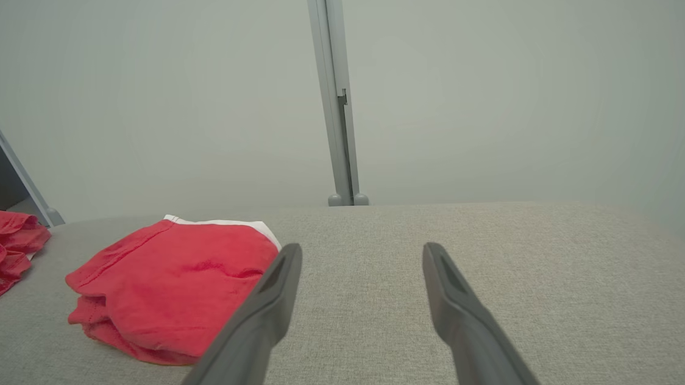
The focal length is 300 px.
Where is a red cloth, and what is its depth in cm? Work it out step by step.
Position in the image: (163, 287)
Endpoints: (113, 345), (203, 224)
Size in pixels = √((203 - 113)² + (345 - 224)²) = 151 px
Physical size ≈ 13.6 cm
Distance from the camera = focal length · physical size / size in pixels = 300 · 13.6 / 151 = 27.0 cm
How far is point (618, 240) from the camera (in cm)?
35.0
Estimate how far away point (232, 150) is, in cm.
79.7
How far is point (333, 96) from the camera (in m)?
0.704
